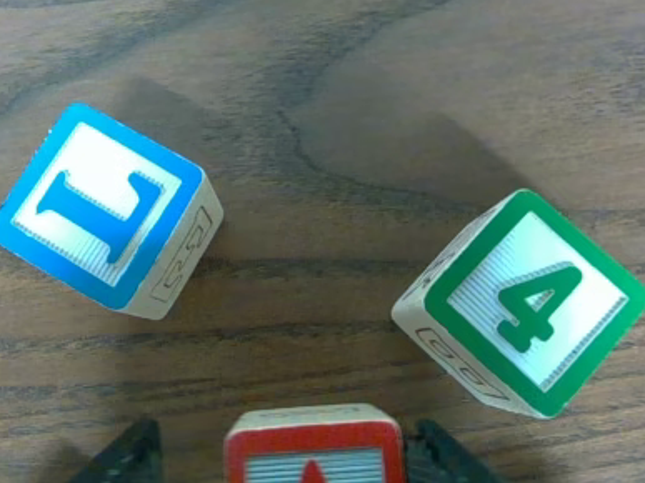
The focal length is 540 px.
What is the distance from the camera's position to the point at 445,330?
0.10 m

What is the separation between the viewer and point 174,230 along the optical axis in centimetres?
9.5

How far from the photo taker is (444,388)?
0.12 m

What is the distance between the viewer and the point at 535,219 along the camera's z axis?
100 millimetres

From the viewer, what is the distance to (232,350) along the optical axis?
121 millimetres

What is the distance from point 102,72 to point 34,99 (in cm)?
1.8

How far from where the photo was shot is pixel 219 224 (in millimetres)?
126

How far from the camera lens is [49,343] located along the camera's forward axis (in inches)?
4.66

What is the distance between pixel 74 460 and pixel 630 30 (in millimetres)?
169

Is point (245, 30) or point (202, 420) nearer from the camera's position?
point (202, 420)

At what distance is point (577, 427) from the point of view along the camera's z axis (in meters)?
0.12

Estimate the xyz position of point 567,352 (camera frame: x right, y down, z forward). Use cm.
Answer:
(4.2, 1.9, 9.5)

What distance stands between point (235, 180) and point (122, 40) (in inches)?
1.86

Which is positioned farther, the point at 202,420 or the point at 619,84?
the point at 619,84

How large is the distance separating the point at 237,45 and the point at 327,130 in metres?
0.03

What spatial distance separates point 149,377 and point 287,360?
0.03 metres

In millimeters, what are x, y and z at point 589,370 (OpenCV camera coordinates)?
(45, 22, 95)

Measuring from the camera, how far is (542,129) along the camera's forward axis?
137 mm

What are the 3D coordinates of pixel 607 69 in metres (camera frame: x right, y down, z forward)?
(0.070, -0.043, 0.141)

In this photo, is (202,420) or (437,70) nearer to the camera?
(202,420)

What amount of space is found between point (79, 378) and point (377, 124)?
3.63 inches
